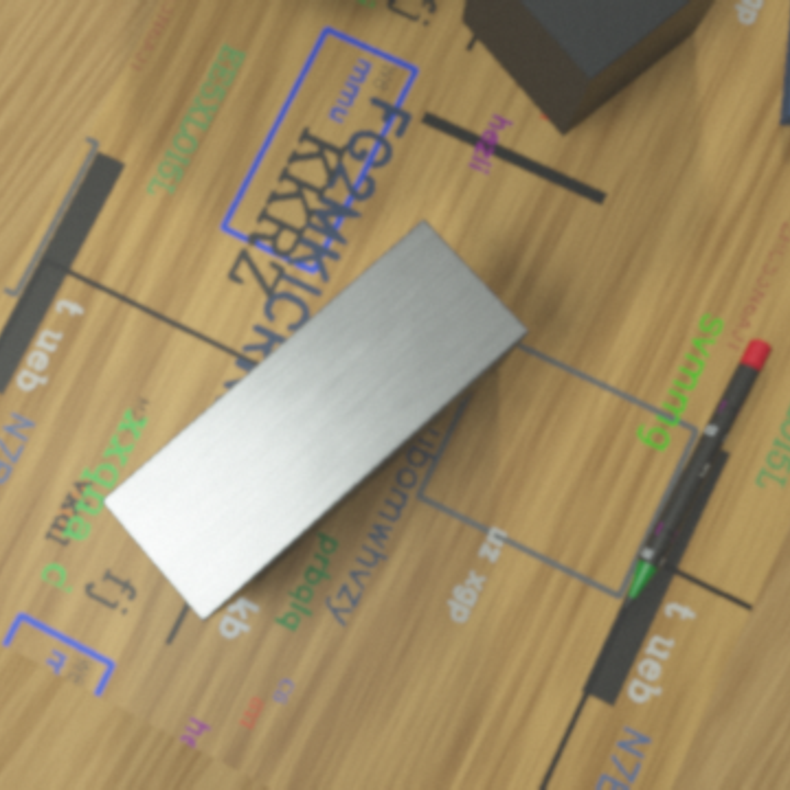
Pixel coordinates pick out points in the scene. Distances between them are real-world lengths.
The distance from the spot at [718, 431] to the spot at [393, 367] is 13.7 centimeters.
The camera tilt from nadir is 7°.
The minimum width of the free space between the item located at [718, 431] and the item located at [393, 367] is 7.6 centimeters.
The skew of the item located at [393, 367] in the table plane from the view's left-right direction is 42°.
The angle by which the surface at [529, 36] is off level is 90°.
